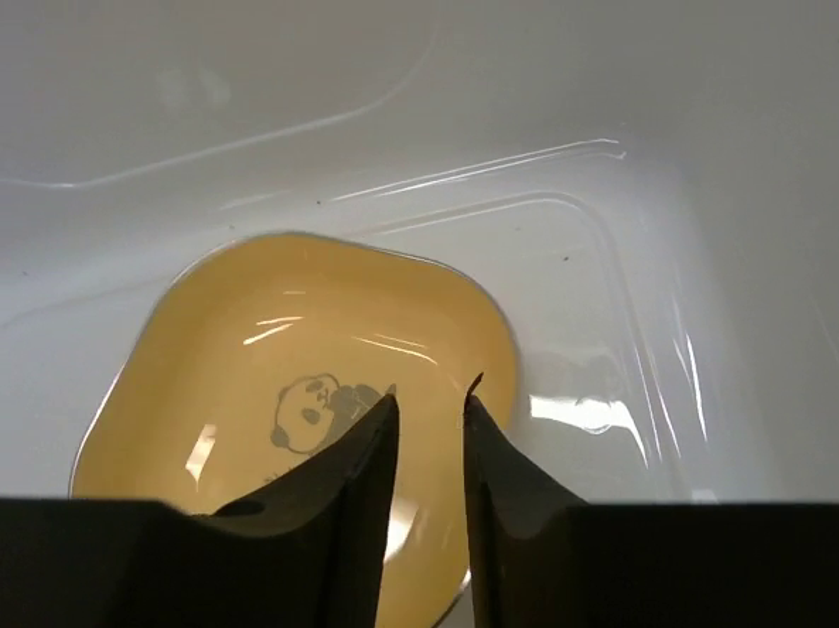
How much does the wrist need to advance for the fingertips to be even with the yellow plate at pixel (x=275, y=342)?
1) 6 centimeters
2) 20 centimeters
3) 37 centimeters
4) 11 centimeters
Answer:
1
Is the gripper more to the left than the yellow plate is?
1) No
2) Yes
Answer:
1
